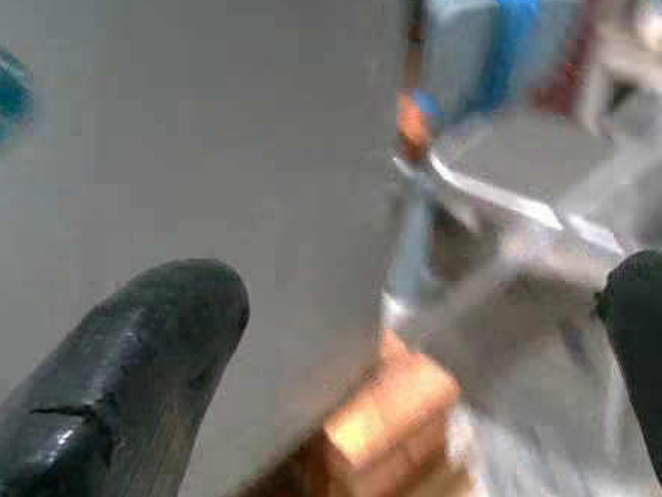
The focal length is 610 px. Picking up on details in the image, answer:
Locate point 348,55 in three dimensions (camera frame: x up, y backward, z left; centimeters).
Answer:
(17.0, -53.6, -1.6)

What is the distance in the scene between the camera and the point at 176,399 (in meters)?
0.078

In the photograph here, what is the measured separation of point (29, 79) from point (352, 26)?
0.277 meters

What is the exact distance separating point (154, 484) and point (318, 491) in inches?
33.17

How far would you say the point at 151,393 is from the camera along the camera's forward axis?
7.1cm

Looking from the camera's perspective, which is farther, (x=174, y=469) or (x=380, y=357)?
(x=380, y=357)

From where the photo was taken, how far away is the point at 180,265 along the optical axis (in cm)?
9.2

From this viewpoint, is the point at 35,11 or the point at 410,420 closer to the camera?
the point at 35,11

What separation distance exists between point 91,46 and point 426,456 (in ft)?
2.337

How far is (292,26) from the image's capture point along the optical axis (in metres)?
0.474

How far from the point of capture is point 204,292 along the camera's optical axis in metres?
0.090

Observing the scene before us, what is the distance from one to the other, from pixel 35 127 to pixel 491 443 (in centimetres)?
85.6

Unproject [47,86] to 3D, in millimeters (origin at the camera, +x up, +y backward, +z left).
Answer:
(91, -354, 160)

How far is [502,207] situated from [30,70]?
0.671 m

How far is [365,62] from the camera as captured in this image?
55.8 centimetres

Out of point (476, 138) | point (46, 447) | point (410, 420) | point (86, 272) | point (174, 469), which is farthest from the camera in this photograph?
point (476, 138)

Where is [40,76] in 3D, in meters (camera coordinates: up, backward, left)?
(0.096, -0.348, 0.161)

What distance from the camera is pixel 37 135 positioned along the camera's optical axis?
362 mm

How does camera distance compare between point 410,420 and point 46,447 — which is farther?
point 410,420

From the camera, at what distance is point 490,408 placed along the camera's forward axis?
1042 mm

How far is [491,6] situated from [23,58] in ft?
2.657

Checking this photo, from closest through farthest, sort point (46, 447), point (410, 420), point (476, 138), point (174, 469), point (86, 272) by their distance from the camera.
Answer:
point (46, 447)
point (174, 469)
point (86, 272)
point (410, 420)
point (476, 138)

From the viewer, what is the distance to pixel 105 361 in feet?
0.219
